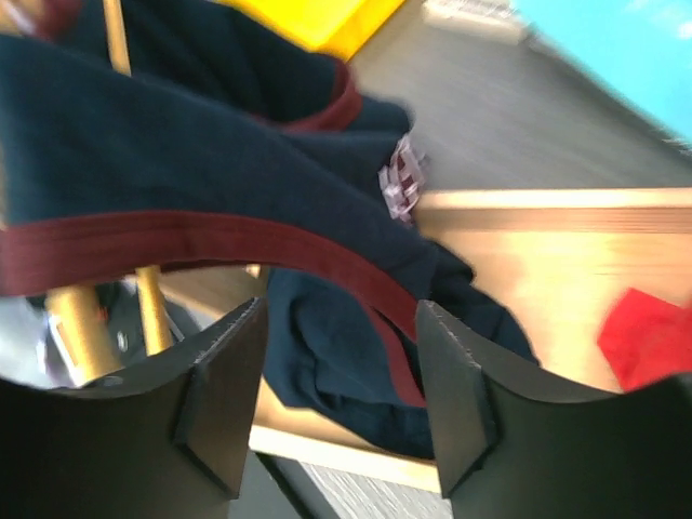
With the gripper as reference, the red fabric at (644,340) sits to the right.
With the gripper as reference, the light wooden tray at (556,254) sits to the right.
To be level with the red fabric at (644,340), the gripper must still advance 7 cm.
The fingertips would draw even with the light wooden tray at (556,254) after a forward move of 16 cm.
